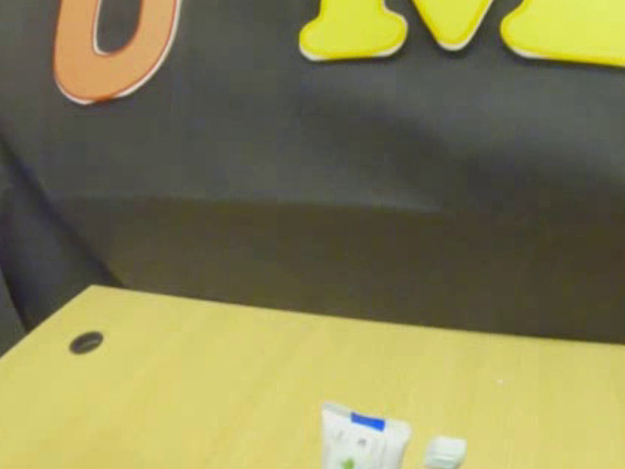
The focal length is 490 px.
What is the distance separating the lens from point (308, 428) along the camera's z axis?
403 mm

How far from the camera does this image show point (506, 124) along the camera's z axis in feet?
1.322

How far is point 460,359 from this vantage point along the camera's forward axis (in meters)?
0.470

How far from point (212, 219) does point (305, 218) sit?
126mm

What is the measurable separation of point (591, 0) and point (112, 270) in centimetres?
69.6

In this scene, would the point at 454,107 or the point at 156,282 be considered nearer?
the point at 454,107

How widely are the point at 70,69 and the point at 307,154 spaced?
0.399m

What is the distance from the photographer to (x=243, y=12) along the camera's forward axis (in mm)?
469

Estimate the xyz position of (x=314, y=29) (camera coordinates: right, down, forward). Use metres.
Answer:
(-0.010, -0.228, 0.443)

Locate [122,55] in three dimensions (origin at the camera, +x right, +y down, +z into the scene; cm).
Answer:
(-24.9, -26.3, 55.0)

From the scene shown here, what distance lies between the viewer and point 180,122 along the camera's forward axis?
54.8 cm

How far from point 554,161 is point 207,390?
0.422 metres

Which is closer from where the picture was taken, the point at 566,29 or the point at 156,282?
the point at 566,29

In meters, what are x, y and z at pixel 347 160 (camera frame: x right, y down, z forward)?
(0.032, -0.084, 0.483)

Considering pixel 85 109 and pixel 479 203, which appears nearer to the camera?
pixel 479 203

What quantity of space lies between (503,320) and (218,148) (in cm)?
38.5

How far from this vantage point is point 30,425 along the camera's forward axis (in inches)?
18.37

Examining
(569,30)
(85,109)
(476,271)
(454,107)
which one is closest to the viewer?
(569,30)

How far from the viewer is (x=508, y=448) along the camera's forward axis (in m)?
0.333

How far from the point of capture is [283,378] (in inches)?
18.96

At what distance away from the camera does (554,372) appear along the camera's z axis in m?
0.417

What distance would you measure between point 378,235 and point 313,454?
0.839 feet

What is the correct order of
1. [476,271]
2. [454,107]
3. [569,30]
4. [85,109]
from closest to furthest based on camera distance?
[569,30]
[454,107]
[476,271]
[85,109]
